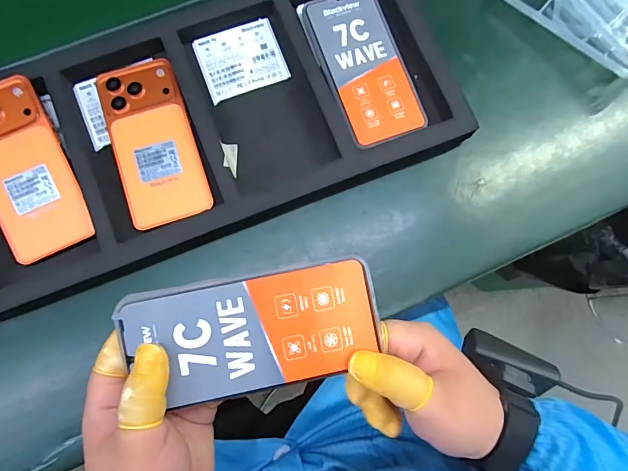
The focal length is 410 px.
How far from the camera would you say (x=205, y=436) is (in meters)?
0.30

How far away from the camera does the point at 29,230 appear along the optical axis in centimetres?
37.1

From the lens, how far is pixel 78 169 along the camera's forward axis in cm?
37.7

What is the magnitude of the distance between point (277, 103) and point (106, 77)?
0.17m

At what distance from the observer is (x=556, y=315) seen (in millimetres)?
1161

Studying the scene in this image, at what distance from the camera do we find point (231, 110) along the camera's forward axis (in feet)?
1.36

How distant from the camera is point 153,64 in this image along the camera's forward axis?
41.1 cm

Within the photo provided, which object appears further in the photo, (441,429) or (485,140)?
(485,140)

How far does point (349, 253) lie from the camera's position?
0.40 metres

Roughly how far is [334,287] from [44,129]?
31.7 cm

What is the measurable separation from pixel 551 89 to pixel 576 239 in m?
0.25

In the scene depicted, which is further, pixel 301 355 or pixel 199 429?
pixel 199 429

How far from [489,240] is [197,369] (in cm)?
30.0

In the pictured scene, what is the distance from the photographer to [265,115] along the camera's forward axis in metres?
0.41

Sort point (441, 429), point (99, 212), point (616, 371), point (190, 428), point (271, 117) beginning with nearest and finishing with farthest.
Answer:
point (441, 429)
point (190, 428)
point (99, 212)
point (271, 117)
point (616, 371)

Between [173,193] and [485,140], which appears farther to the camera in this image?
[485,140]

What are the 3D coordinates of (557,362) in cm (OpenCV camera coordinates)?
(70.1, 36.8, 115.7)

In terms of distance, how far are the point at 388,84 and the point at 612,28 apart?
239mm

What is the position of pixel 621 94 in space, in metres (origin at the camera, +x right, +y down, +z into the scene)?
(0.345, -0.158, 0.458)

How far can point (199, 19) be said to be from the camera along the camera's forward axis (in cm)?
41.6

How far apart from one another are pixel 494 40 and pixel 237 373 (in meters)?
0.44

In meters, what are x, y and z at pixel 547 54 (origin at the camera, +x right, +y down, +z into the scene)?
(0.260, -0.201, 0.458)

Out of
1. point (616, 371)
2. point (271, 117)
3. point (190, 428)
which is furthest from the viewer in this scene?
point (616, 371)
